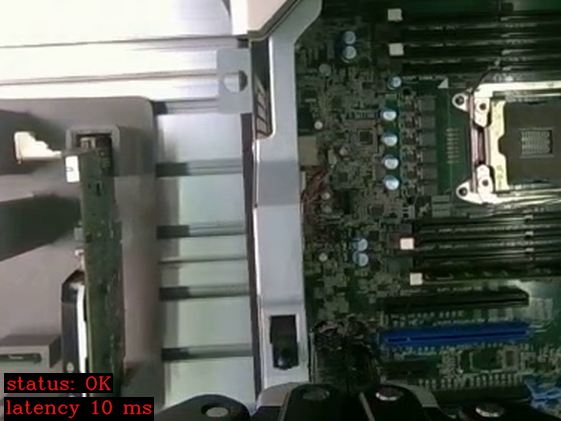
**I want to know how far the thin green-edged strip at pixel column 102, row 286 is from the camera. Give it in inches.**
12.7

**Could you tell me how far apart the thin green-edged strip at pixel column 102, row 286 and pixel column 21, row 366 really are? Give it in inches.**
3.5

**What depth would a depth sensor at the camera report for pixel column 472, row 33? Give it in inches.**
13.6

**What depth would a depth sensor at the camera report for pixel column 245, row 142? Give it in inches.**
14.0

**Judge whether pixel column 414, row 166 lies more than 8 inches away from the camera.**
Yep.

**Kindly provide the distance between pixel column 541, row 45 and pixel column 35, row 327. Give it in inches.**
14.3

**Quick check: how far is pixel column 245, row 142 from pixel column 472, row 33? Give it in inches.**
6.0

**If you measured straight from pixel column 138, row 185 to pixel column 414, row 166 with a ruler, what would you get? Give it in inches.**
6.8

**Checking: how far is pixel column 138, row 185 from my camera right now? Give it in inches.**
14.9

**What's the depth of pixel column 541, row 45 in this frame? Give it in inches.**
13.6

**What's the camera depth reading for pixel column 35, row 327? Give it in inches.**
15.2

